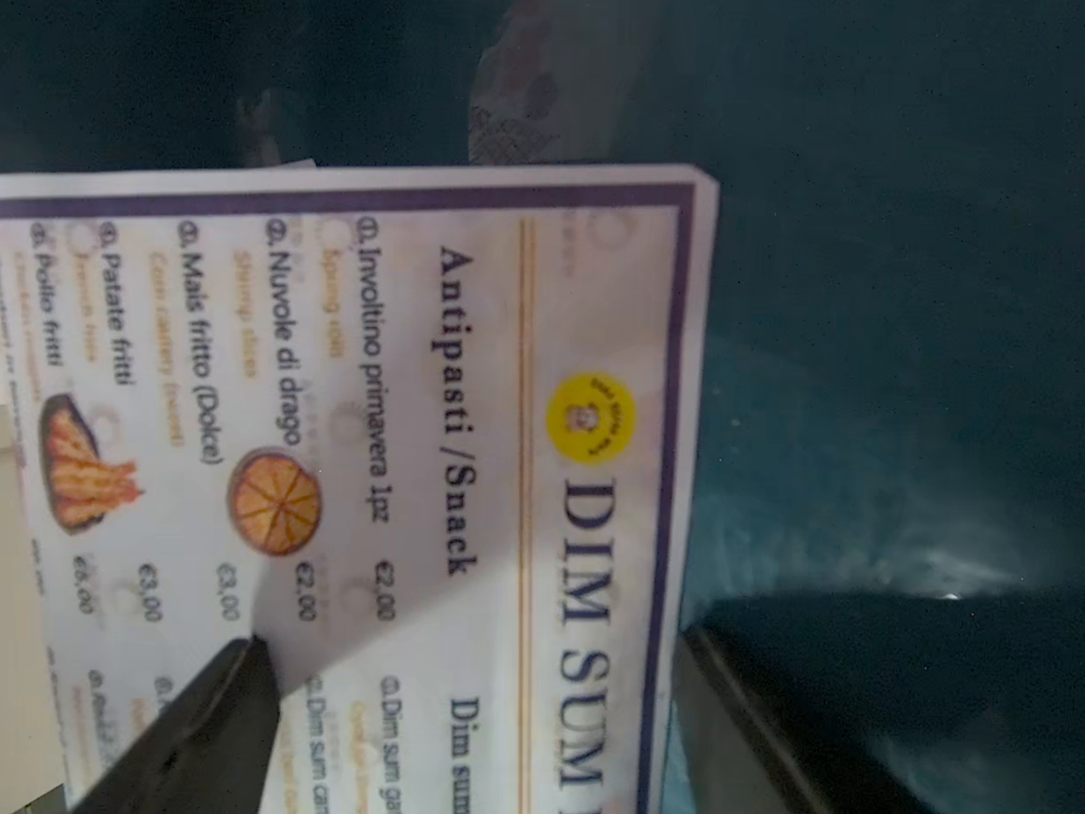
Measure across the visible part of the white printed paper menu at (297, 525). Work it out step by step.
Actual size ≈ 9.6 cm
Opposite edges: (30, 527), (687, 523)
Apparent size = √((687 - 30)² + (527 - 523)²) = 657 px
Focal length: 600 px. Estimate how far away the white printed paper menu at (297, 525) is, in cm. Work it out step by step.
Depth = focal length × actual size / apparent size = 600 × 9.6 / 657 = 8.8 cm
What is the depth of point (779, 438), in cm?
7.6
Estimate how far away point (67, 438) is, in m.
0.09
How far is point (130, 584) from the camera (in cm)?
9.1
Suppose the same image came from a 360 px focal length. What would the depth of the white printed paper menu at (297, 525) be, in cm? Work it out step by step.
Depth = focal length × actual size / apparent size = 360 × 9.6 / 657 = 5.3 cm
